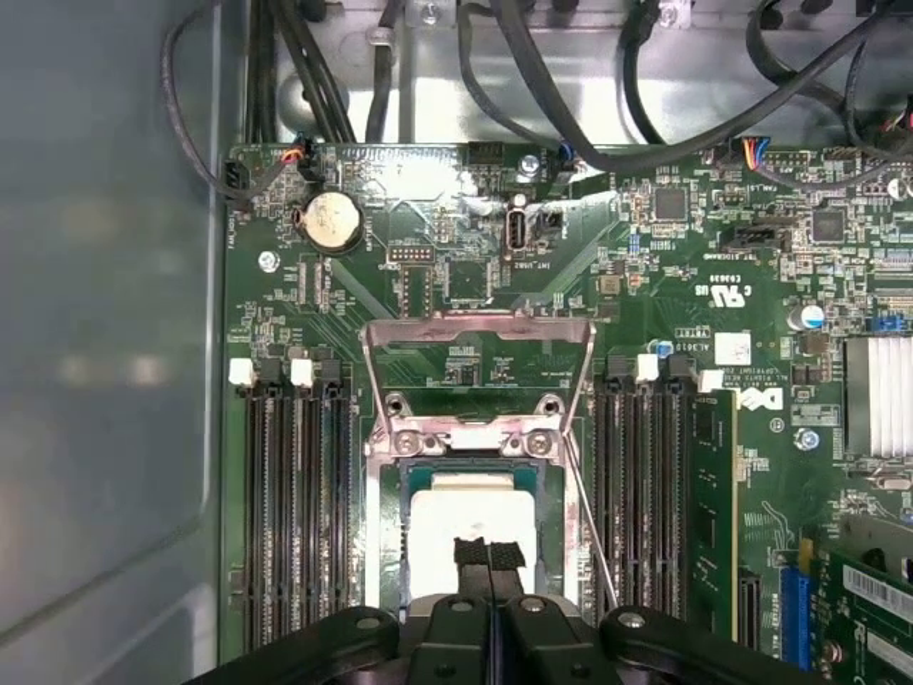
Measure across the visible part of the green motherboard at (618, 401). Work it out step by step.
Physical span ≈ 22.6 cm
Opposite edges: (224, 401), (843, 401)
Span in the image = 843 - 224 = 619 px
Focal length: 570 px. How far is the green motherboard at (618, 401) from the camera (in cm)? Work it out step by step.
Distance = focal length * physical span / span in the image = 570 * 22.6 / 619 = 20.8 cm
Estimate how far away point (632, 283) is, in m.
0.206
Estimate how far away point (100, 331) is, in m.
0.141
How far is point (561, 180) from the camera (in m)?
0.208
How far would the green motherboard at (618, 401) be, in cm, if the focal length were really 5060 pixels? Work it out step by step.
Distance = focal length * physical span / span in the image = 5060 * 22.6 / 619 = 184.7 cm
